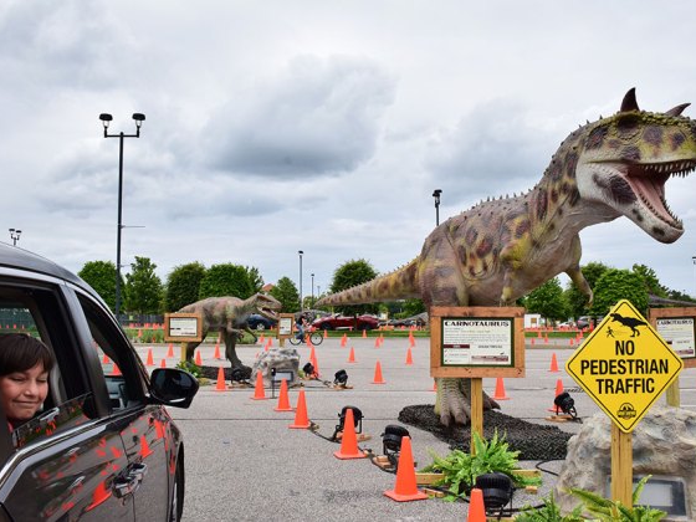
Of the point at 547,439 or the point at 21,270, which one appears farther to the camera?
the point at 547,439

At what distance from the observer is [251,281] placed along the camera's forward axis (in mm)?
73956

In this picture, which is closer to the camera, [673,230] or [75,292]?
[75,292]

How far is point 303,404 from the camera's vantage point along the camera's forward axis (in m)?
9.88

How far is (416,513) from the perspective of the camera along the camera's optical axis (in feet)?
18.1

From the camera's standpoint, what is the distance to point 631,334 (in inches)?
168

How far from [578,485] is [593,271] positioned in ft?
213

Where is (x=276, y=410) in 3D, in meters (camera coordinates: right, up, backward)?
(-1.14, -2.39, -11.40)

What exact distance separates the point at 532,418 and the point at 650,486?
19.1ft

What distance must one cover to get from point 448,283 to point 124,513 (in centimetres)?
760

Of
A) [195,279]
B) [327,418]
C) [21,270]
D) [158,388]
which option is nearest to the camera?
[21,270]

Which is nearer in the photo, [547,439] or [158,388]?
[158,388]

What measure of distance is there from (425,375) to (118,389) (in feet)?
48.4

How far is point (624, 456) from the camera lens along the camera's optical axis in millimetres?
4320

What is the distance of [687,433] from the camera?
5102 millimetres

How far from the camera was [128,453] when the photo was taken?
8.98 feet

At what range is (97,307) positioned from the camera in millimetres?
2983

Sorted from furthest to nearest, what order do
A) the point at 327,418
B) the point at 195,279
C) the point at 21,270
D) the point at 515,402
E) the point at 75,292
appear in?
the point at 195,279 > the point at 515,402 > the point at 327,418 > the point at 75,292 > the point at 21,270

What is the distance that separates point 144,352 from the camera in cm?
2747

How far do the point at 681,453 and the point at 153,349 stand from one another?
2644 centimetres

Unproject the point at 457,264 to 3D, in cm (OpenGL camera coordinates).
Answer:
(153, -4, -988)

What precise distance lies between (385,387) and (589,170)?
27.2ft

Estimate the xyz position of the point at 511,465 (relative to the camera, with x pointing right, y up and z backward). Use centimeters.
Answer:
(143, -179, -620)
